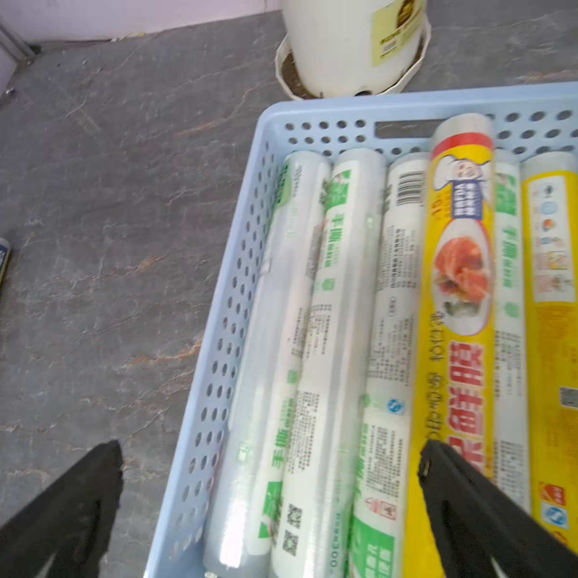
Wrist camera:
1. Up or down relative to the camera picture to get the arm pointing at the green label seen at (370,543)?
down
2. Is the gripper to the left of the green label seen at (370,543) in the image? Reply YES or NO.
YES.
3. What's the distance from my viewpoint to the green label seen at (370,543) in centimetres? Roughly is fine.
19
4. What's the remaining forward stroke to the yellow plastic wrap roll seen at (566,396) in centimetres? Roughly is fine.
8
5. teleop check: sideways distance from claw to the yellow plastic wrap roll seen at (566,396) in centimetres? Roughly is fine.
18 right
